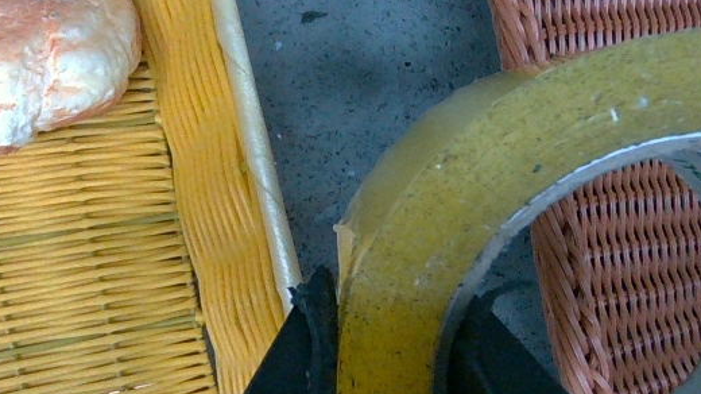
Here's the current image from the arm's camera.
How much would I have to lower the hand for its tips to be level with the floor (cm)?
14.7

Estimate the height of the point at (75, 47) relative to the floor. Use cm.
4.6

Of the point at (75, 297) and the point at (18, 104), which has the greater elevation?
point at (18, 104)

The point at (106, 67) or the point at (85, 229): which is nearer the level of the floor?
point at (85, 229)

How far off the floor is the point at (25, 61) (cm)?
4.9

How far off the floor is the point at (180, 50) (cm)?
3.7

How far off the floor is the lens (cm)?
24.6

